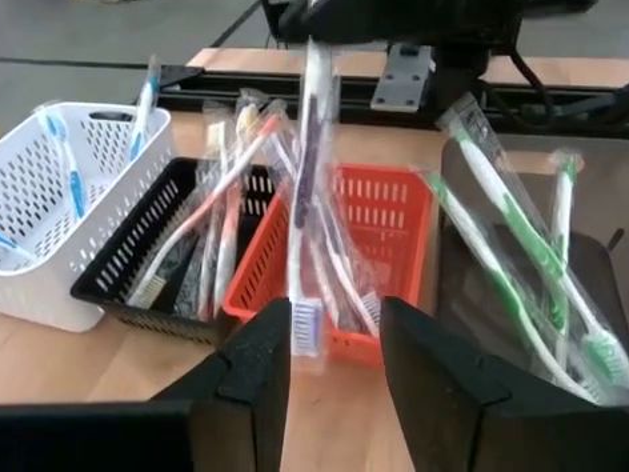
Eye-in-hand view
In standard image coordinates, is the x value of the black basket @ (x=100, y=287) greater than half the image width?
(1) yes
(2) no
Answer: (2)
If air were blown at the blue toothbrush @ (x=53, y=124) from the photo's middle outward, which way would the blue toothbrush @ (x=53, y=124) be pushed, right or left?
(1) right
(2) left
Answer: (2)
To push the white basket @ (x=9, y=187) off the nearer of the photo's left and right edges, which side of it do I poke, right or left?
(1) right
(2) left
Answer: (1)
